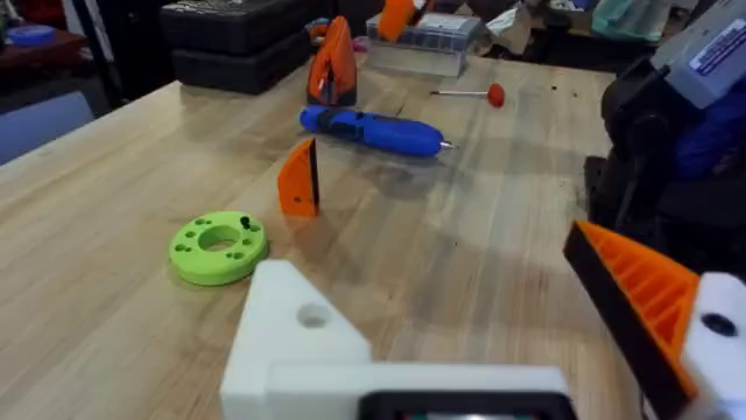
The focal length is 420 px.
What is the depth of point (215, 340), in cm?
33.5
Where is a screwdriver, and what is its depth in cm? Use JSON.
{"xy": [408, 138], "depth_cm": 54.3}
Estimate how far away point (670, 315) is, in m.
0.148
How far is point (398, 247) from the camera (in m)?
0.425
